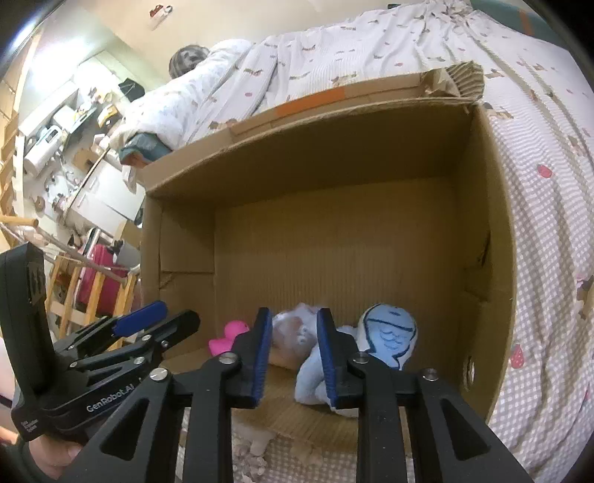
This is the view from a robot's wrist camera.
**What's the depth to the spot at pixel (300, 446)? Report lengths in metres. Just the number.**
0.144

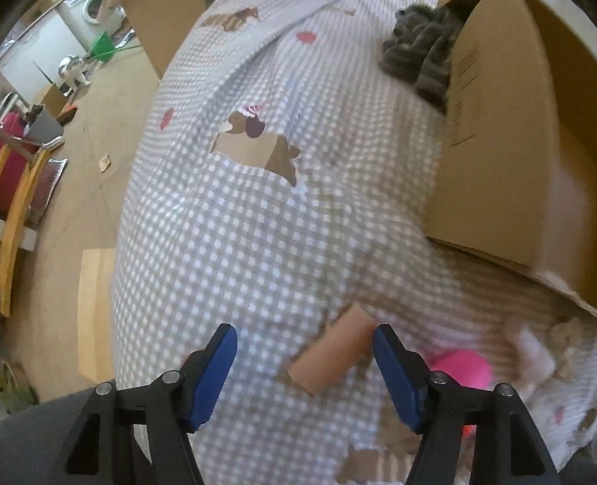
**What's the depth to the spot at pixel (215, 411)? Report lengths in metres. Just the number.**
0.106

